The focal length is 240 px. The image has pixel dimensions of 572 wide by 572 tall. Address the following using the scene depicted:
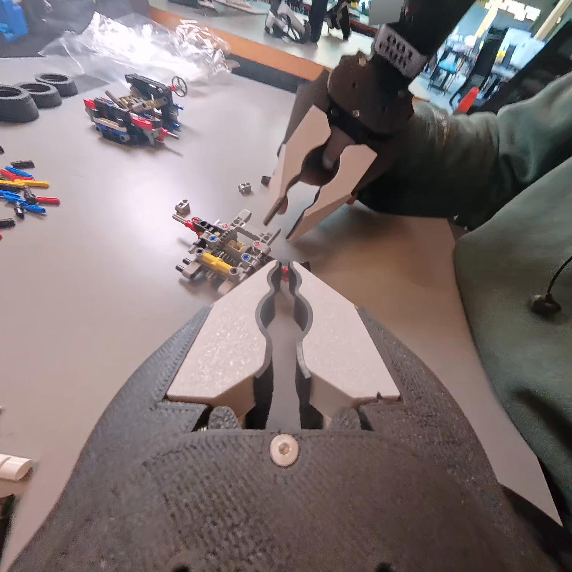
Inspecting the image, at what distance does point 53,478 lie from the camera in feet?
0.373

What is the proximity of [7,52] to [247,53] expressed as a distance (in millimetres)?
414

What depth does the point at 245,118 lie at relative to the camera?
423 mm

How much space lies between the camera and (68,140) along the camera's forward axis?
27.6 cm

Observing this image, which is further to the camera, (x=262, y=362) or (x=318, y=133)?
(x=318, y=133)

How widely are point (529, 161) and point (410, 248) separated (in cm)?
16.9

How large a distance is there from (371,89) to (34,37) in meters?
0.557

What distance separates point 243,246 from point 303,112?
11.9 cm

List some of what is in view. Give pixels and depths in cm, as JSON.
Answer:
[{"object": "part-built car", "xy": [136, 111], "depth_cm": 29.4}]

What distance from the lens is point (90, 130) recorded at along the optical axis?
29.7cm

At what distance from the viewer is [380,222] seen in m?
0.310

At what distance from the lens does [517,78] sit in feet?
2.882

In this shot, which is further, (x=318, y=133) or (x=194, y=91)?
(x=194, y=91)

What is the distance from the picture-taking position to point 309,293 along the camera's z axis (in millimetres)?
105

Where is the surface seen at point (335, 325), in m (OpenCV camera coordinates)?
(0.018, 0.014, 0.088)

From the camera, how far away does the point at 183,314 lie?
7.00 inches

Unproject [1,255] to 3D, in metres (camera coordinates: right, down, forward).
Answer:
(-0.208, -0.023, 0.175)

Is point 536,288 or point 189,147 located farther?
point 189,147
